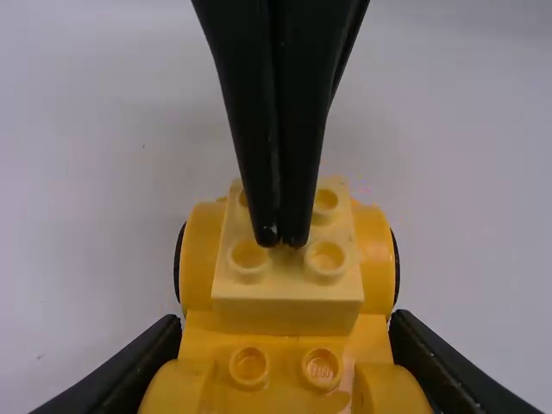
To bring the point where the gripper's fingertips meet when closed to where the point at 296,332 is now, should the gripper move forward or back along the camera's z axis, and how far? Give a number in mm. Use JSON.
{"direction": "back", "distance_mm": 20}

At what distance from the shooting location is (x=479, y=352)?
0.331ft

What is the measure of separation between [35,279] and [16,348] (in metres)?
0.023

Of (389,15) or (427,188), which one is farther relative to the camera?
(389,15)

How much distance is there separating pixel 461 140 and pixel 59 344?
182 millimetres

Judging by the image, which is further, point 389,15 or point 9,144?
point 389,15

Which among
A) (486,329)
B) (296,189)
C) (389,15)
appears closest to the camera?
(296,189)

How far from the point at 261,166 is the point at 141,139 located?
0.387 feet

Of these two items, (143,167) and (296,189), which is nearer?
(296,189)

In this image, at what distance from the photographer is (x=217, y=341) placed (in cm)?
7.5

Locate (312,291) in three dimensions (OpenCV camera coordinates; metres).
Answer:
(0.006, 0.016, 0.068)

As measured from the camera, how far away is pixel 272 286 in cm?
6.9

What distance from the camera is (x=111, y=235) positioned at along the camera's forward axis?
0.124 m

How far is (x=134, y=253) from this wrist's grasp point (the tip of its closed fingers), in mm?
62

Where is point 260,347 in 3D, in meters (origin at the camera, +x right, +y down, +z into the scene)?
(-0.005, 0.029, 0.070)

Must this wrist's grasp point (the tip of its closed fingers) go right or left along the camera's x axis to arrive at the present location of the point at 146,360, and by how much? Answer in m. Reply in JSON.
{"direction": "left", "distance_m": 0.028}

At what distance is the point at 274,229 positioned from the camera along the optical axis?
71 millimetres

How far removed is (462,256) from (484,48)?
0.174 metres

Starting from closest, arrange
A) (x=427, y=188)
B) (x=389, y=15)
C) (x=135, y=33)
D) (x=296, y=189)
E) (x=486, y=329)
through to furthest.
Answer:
(x=296, y=189) < (x=486, y=329) < (x=427, y=188) < (x=135, y=33) < (x=389, y=15)

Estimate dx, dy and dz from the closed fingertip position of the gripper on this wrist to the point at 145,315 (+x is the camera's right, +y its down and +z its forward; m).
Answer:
(-0.044, -0.001, 0.011)

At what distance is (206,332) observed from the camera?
76 millimetres

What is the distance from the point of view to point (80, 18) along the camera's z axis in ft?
0.783

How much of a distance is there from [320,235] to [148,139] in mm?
116

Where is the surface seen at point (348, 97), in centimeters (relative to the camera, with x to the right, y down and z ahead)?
(3.5, -6.1, 18.3)

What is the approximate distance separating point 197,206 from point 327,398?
5.6 centimetres

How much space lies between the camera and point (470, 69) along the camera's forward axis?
0.205m

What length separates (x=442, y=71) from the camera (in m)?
0.203
